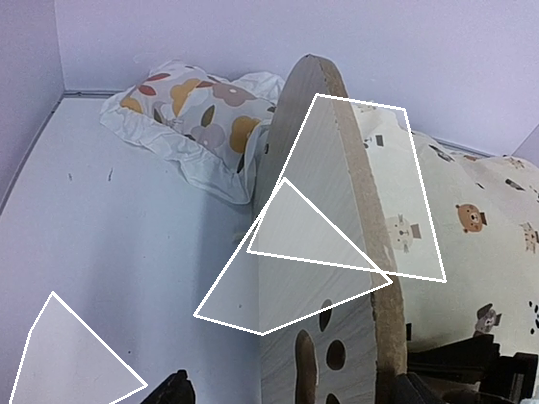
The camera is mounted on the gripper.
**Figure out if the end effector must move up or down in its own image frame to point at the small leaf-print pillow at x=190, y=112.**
up

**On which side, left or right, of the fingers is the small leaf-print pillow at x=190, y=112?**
left

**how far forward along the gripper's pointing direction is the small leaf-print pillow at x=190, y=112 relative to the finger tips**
~402 mm

